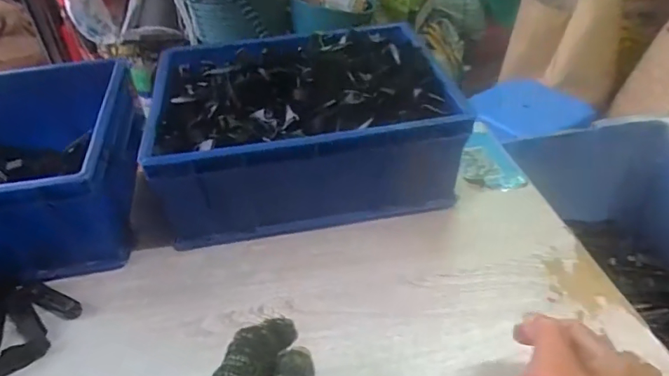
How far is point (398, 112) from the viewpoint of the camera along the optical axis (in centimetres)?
52.4

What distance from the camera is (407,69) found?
0.574 meters

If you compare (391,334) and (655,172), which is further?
(655,172)

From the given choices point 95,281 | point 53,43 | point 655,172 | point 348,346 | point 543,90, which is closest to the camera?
point 348,346

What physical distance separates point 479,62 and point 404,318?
2128 millimetres

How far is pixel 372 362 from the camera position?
1.400ft

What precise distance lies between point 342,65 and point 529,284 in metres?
0.331

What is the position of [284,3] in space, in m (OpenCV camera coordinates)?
(-0.167, -0.615, 1.621)

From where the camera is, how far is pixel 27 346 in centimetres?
45.4

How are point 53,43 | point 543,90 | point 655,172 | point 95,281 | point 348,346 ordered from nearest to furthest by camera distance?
point 348,346
point 95,281
point 655,172
point 543,90
point 53,43

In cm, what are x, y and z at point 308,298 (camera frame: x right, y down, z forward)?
(-2.6, 11.2, 49.3)

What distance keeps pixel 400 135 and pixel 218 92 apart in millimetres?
228

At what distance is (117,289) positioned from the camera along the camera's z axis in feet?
1.652

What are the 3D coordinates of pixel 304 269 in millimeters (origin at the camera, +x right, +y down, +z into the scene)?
(-32, 89, 528)

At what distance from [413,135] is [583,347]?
0.257 metres

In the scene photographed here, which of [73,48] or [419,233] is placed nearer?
[419,233]

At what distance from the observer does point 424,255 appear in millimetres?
512

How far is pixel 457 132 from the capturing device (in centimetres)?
50.8

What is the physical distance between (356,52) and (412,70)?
3.46 inches

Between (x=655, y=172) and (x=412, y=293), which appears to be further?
(x=655, y=172)

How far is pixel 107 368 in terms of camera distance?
17.29 inches

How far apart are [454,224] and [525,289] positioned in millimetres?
103

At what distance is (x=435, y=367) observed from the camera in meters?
0.422
